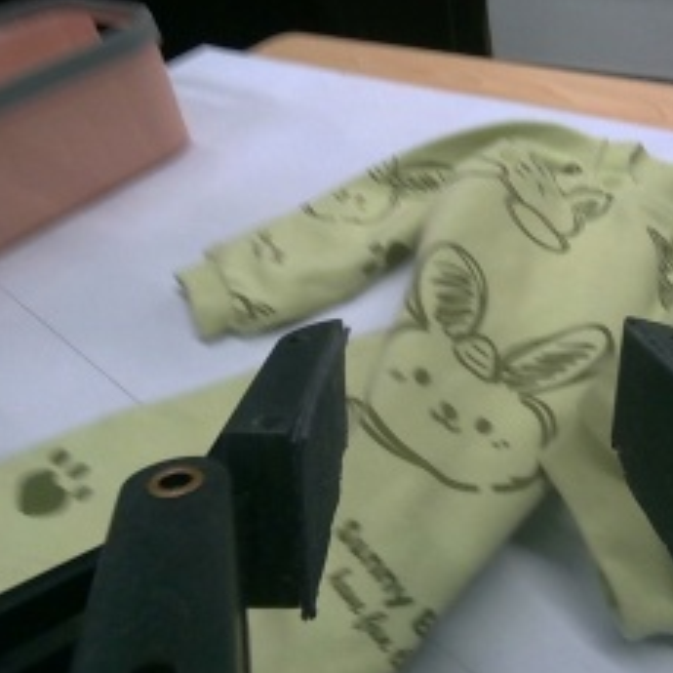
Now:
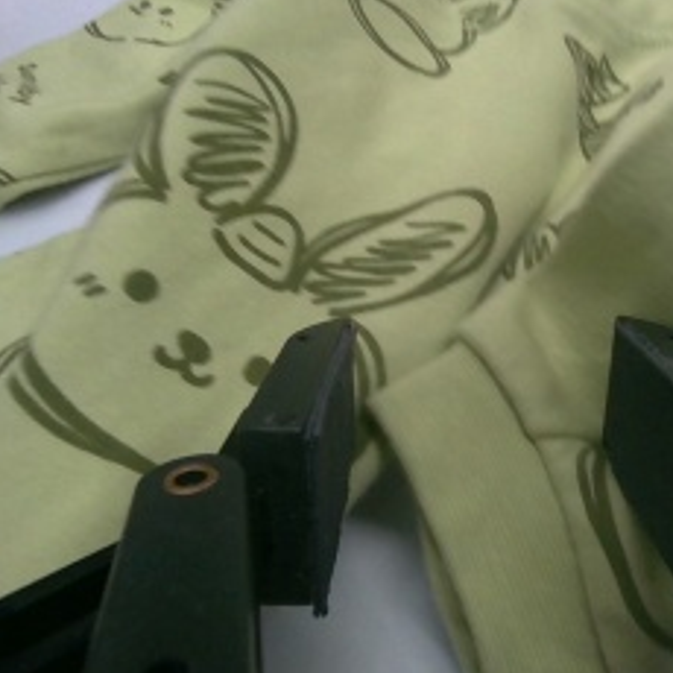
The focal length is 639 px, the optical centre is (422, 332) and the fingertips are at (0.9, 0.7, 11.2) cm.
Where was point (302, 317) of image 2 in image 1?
[504, 398]
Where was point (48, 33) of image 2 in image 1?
[273, 211]
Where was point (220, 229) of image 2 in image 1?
[456, 347]
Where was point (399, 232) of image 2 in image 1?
[553, 349]
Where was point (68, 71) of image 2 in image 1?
[299, 240]
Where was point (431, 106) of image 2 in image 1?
[561, 273]
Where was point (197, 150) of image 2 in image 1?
[439, 302]
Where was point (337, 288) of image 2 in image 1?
[521, 380]
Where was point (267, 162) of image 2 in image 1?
[474, 309]
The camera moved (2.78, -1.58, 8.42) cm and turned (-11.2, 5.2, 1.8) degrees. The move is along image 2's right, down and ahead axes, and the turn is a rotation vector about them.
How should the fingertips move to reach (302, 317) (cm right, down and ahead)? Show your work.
Same point in image 1: (504, 398)
Lens distortion: small
Corrected for the turn = (504, 398) rotated by (11.2, -5.2, -1.8) degrees = (445, 271)
Disparity in x = 445 - 302 = 143 px
Pixels from centre = 445 - 422 = 23 px
Depth = (focal length · move right - pixels from centre · move ahead) / disparity = (639 · 2.78 - 23 · 8.42) / 143 = (1776.42 - 193.66) / 143 = 1582.76 / 143 = 11.1 cm
Right of the camera = (x - centre x) · depth / focal length = (302 - 422) · 11.1 / 639 = -2.1 cm
Down from the camera = (y - centre y) · depth / focal length = (317 - 332) · 11.1 / 639 = -0.3 cm
Offset = (right, down, depth) - fingertips = (-2.1, -0.3, 11.1) - (0.9, 0.7, 11.2) = (-3.0, -1.0, -0.1) cm
Between the fingers? maybe
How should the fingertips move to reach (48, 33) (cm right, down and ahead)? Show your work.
Same point in image 1: (273, 211)
Lens distortion: small
Corrected for the turn = (273, 211) rotated by (11.2, -5.2, -1.8) degrees = (193, 76)
Disparity in x = 193 - 48 = 145 px
Pixels from centre = 193 - 422 = -229 px
Depth = (focal length · move right - pixels from centre · move ahead) / disparity = (639 · 2.78 - (-229) · 8.42) / 145 = (1776.42 - (-1928.18)) / 145 = 3704.6 / 145 = 25.5 cm
Right of the camera ≈ -15.1 cm
Down from the camera ≈ -12.1 cm
Offset = (right, down, depth) - fingertips = (-15.1, -12.1, 25.5) - (0.9, 0.7, 11.2) = (-16.0, -12.8, 14.3) cm
Between the fingers? no
